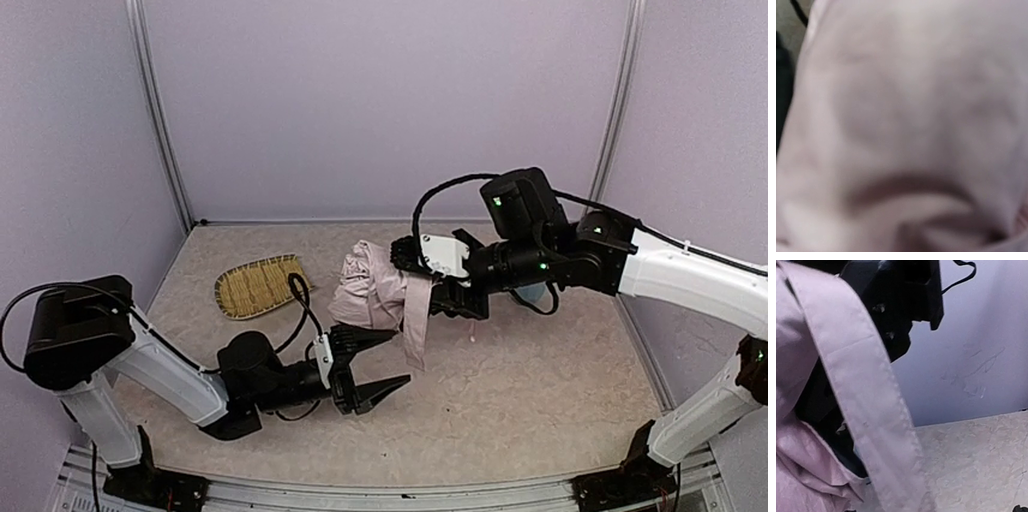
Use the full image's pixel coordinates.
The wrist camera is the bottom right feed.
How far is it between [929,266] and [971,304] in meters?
0.544

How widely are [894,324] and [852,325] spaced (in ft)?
0.146

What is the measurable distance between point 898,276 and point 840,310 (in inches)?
1.70

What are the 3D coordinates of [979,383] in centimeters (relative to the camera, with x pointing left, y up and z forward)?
(-21.2, 0.7, 67.4)

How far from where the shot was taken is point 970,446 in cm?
50.5

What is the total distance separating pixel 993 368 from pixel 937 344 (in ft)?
0.541

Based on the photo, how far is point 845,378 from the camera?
0.284 ft

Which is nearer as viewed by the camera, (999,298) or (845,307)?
(845,307)

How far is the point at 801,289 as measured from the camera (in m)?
0.080

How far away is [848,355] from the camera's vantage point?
0.088 meters

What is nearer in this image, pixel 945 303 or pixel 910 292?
pixel 910 292

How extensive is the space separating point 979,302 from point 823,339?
0.601 metres

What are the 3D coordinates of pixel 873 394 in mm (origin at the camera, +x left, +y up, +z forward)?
(11, -3, 93)

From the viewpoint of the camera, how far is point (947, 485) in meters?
0.408

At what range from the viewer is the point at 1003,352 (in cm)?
62.3

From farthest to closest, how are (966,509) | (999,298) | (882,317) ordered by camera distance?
(999,298), (966,509), (882,317)

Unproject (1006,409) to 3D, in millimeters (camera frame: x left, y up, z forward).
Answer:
(-293, -66, 668)

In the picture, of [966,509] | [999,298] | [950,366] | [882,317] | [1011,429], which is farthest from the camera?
[950,366]

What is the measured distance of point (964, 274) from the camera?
23.46 inches

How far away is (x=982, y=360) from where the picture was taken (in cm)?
65.0

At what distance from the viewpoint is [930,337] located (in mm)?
684

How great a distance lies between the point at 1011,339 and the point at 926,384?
0.890 ft

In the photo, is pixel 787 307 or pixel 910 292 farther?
pixel 910 292
